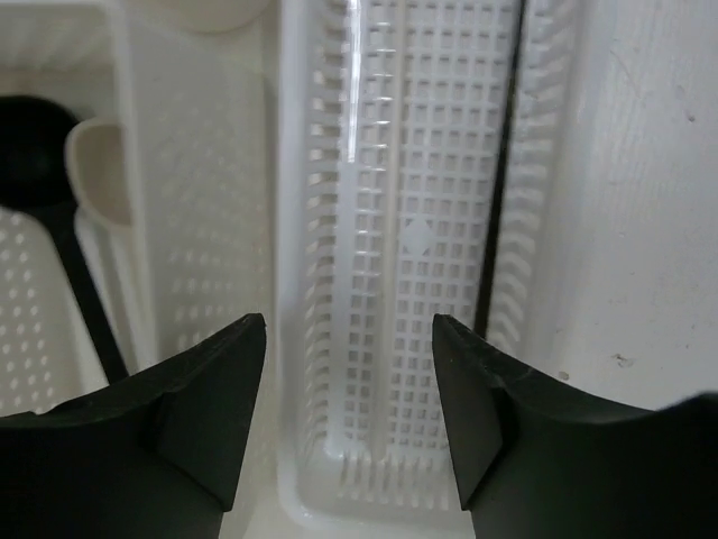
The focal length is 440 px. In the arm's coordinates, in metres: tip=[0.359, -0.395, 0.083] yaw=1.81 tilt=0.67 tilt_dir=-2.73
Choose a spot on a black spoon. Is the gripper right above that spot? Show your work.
Black spoon: pixel (36, 126)
Going straight down, the gripper lands at: (365, 283)
Error right in the image ≈ -0.126 m
Error up in the image ≈ 0.068 m
Image right, in the arm's axes = (cos(yaw), sin(yaw)) = (cos(1.81), sin(1.81)) = (-0.237, 0.972)
Image up, in the arm's axes = (-sin(yaw), cos(yaw)) = (-0.972, -0.237)
Move = error right · image right + error up · image up = -0.126 · (-0.237, 0.972) + 0.068 · (-0.972, -0.237) = (-0.036, -0.139) m
Target = tip + move = (0.359, -0.395) + (-0.036, -0.139) = (0.323, -0.534) m
Length of the move = √((-0.036)² + (-0.139)²) = 0.144 m
Lined up (within 0.02 m)? 0.144 ≥ 0.02, so no
